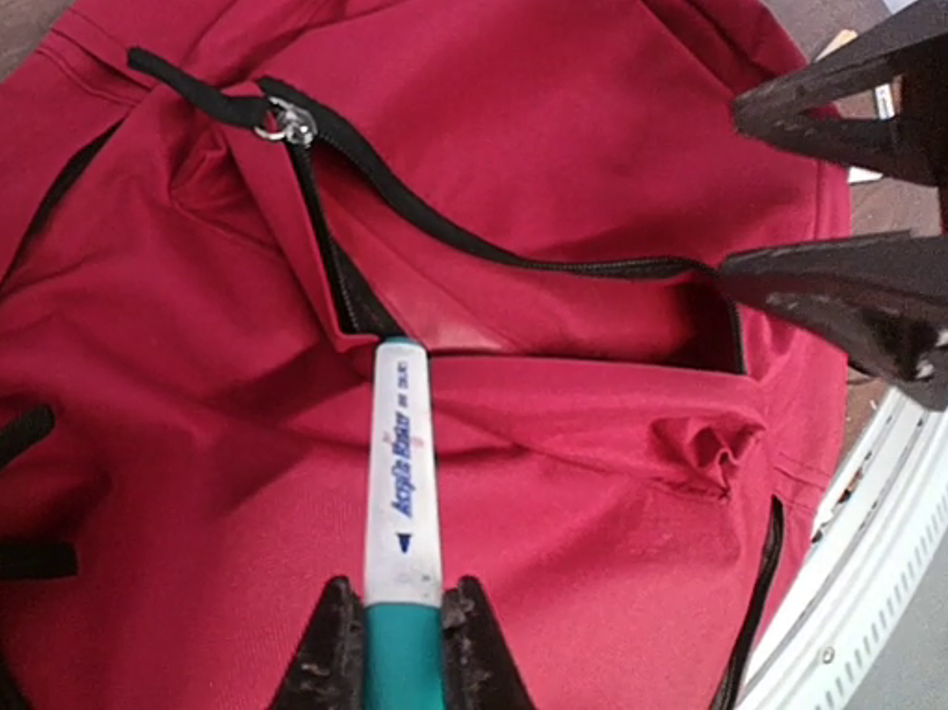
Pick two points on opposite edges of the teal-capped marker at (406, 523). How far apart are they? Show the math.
True size ≈ 1.2 cm
Endpoints: (369, 524), (438, 523)
Apparent size = sqrt((438 - 369)^2 + (524 - 523)^2) = 69 px
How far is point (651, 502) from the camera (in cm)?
18.0
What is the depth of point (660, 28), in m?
0.248
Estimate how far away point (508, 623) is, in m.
0.154
